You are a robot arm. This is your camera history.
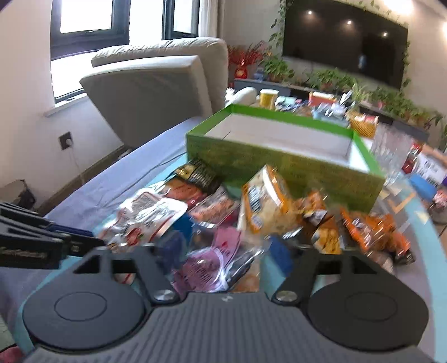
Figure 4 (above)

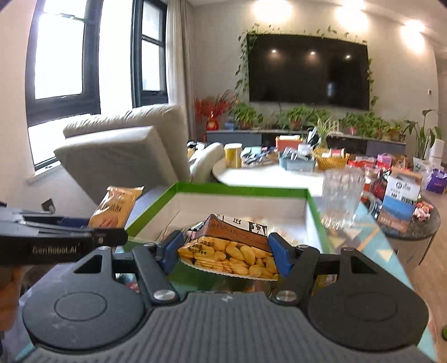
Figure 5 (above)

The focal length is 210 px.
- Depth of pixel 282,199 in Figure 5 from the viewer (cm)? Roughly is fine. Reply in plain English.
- Along the camera's viewing axis, pixel 282,199 in Figure 5 is 40 cm out.
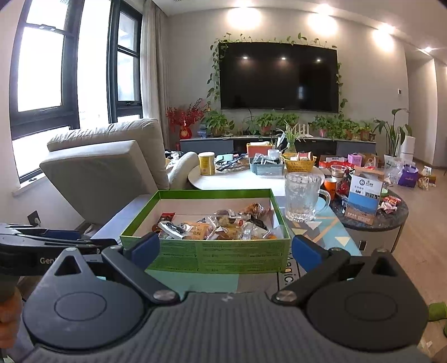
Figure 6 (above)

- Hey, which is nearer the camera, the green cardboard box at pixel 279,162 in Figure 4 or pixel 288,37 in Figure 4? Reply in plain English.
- Of the two, the green cardboard box at pixel 279,162 in Figure 4 and pixel 288,37 in Figure 4, the one nearest the camera is the green cardboard box at pixel 279,162 in Figure 4.
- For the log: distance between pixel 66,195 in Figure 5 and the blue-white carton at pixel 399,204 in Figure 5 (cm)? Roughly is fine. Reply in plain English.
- As the crow flies, pixel 66,195 in Figure 5 to the blue-white carton at pixel 399,204 in Figure 5 is 172 cm.
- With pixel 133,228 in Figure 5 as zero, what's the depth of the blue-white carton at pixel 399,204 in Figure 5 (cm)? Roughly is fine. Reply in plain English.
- The front-to-back separation from pixel 133,228 in Figure 5 back to the blue-white carton at pixel 399,204 in Figure 5 is 27 cm.
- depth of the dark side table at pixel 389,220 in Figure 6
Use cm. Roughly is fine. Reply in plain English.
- The image puts the dark side table at pixel 389,220 in Figure 6 at a depth of 71 cm.
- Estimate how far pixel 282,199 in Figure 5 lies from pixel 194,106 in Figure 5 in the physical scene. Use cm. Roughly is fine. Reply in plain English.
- As the crow flies, pixel 194,106 in Figure 5 to pixel 282,199 in Figure 5 is 242 cm.
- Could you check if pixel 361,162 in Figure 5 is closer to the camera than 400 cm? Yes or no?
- Yes
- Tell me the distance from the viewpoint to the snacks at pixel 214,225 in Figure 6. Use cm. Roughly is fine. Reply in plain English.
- The snacks at pixel 214,225 in Figure 6 is at a depth of 40 cm.
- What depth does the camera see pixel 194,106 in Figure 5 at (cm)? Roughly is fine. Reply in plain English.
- The estimated depth of pixel 194,106 in Figure 5 from the camera is 252 cm.
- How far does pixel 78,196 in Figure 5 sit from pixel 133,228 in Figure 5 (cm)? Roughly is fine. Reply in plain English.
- The distance separating pixel 133,228 in Figure 5 and pixel 78,196 in Figure 5 is roughly 121 cm.
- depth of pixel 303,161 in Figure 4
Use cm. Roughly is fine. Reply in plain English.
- Pixel 303,161 in Figure 4 lies at roughly 24 cm from the camera.
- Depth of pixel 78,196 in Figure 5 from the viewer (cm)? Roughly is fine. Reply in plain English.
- Pixel 78,196 in Figure 5 is at a depth of 115 cm.
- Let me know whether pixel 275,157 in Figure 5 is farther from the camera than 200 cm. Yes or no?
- No
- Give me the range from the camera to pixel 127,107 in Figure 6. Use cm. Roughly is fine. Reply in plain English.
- The image puts pixel 127,107 in Figure 6 at a depth of 201 cm.
